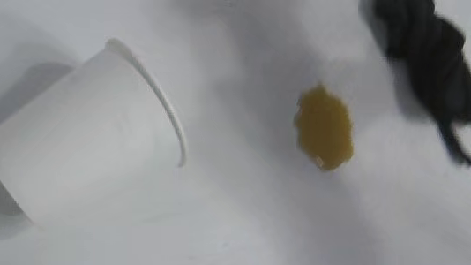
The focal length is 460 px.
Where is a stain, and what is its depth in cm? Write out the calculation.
Location: (325, 126)
Endpoints: (316, 86), (332, 170)
Size in pixels = sqrt((332 - 316)^2 + (170 - 86)^2) = 86 px
True size: about 5.5 cm
Distance from the camera = focal length * true size / size in pixels = 460 * 5.5 / 86 = 29.4 cm
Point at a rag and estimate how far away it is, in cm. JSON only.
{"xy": [426, 44], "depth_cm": 29.3}
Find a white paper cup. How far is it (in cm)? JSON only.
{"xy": [83, 133], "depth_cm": 18.1}
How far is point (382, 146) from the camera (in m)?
0.310
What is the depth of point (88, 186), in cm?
18.9
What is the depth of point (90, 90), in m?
0.185
